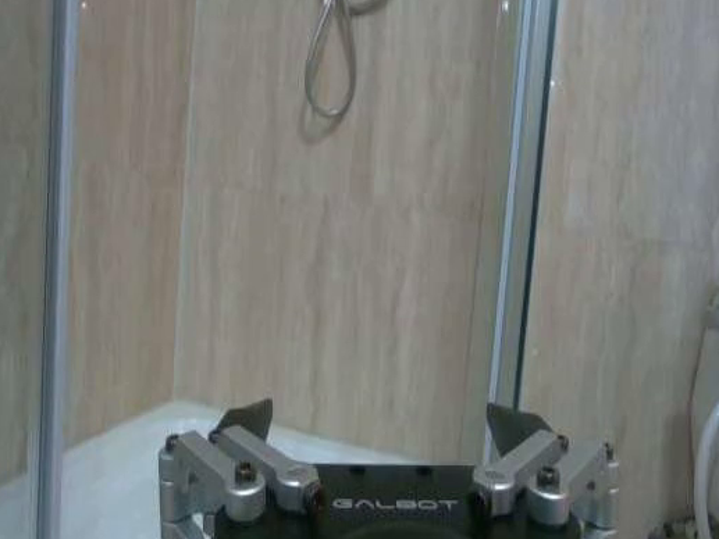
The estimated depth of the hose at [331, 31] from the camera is 105.8cm.
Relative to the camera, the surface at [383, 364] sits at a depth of 101.4cm.
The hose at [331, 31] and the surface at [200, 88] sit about 34.8cm from each other.
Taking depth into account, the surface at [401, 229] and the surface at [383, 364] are 23.0cm apart.
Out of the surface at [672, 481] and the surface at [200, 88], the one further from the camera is the surface at [200, 88].
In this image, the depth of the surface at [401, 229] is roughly 101.4cm.
